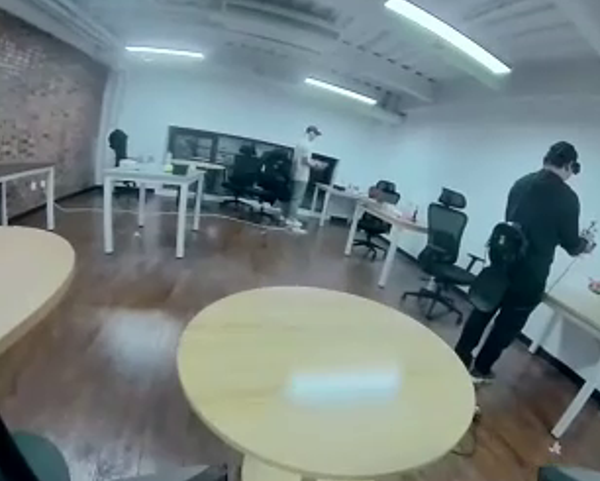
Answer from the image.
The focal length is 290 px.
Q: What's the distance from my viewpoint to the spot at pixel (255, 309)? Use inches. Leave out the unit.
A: 27.0
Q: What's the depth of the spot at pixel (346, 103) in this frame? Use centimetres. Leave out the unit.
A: 594.7
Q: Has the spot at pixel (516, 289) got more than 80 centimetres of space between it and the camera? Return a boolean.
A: True
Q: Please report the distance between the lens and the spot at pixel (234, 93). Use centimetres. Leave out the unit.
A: 572.9
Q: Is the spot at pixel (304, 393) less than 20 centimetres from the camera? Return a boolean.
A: False
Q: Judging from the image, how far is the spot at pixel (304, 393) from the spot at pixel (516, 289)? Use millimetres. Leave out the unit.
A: 1527
